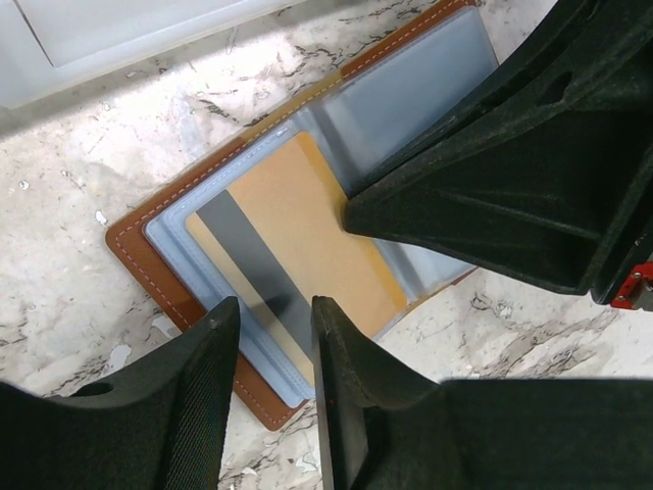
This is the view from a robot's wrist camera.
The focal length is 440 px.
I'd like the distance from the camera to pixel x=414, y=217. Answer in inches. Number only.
6

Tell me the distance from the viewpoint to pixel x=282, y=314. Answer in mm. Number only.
170

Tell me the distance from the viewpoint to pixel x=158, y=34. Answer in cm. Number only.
11

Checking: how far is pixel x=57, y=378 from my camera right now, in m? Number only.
0.14

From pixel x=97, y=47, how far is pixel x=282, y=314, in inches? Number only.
4

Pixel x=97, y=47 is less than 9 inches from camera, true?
Yes

